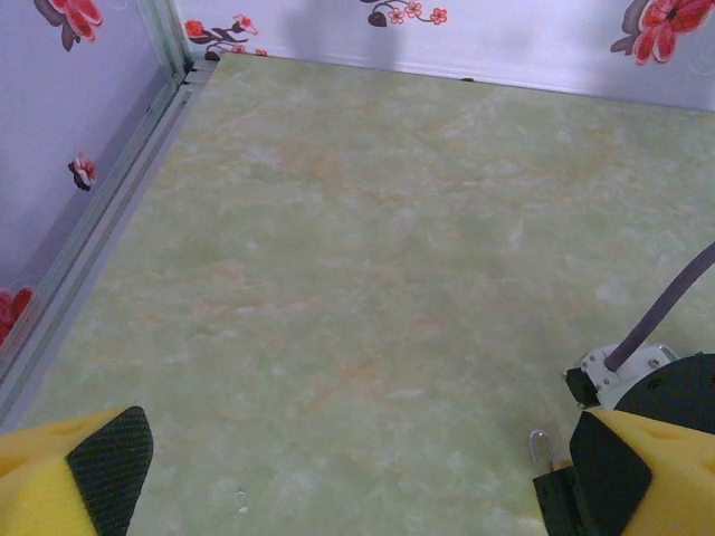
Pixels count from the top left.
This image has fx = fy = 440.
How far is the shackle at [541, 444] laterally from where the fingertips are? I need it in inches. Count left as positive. -6
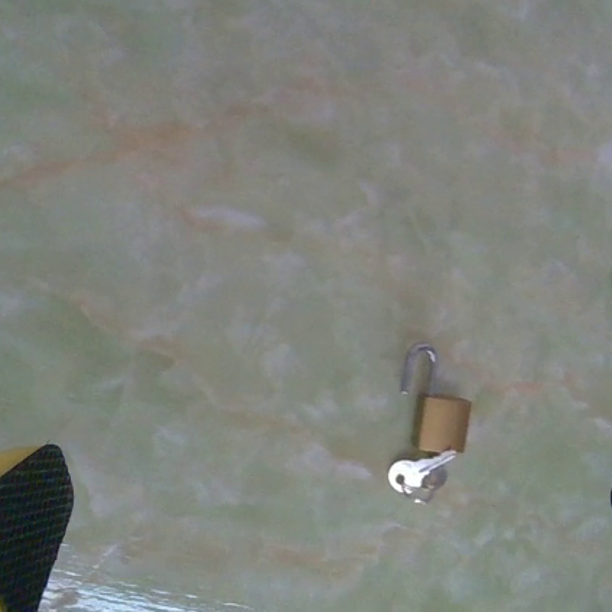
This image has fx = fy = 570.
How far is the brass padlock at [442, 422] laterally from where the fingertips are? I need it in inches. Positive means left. -2
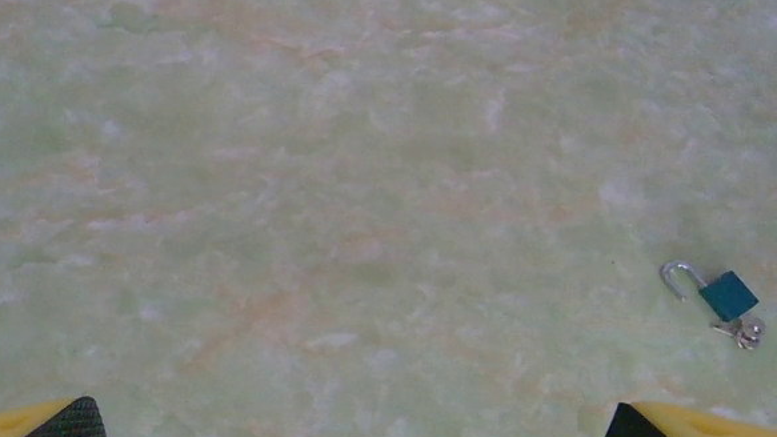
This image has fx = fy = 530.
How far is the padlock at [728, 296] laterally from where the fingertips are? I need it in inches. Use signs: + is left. -9
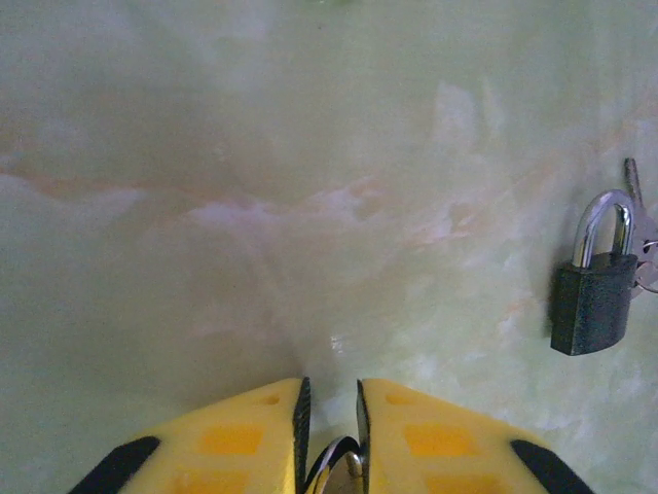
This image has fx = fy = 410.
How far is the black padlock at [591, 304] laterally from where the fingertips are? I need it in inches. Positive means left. -3
